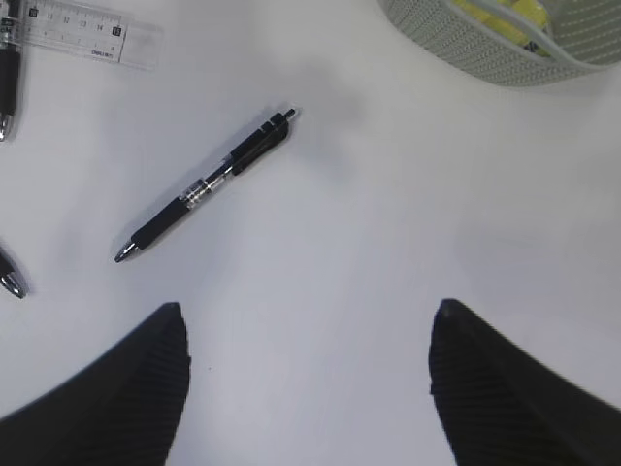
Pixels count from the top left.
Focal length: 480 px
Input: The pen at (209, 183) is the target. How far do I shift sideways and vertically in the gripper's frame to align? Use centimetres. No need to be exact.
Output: left: 6 and down: 3
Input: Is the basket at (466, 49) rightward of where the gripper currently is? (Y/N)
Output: Y
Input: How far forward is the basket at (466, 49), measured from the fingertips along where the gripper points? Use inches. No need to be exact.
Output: 8
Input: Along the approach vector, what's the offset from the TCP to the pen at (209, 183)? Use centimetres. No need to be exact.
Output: 19
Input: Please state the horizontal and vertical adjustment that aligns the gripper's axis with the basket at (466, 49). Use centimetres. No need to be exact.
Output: right: 10 and up: 4
